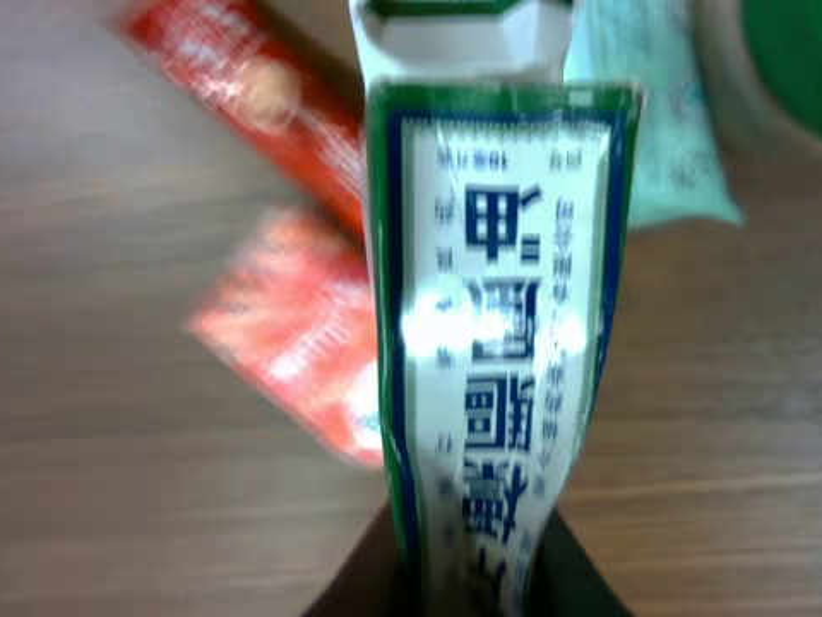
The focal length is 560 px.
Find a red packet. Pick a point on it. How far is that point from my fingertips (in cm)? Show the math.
Where the fingertips would meet: at (469, 510), depth: about 9.5 cm
Red packet: at (211, 48), depth: about 15.6 cm
Ahead = object depth - fingertip depth = 15.6 - 9.5 = 6.1 cm
Right of the fingertips: about -7.3 cm
Down from the fingertips: about -10.8 cm
Distance = sqrt(ahead^2 + right^2 + down^2) = sqrt(6.1^2 + (-7.3)^2 + (-10.8)^2) = 14.4 cm
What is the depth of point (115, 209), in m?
0.185
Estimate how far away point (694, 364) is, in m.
0.176
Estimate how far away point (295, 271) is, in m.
0.177
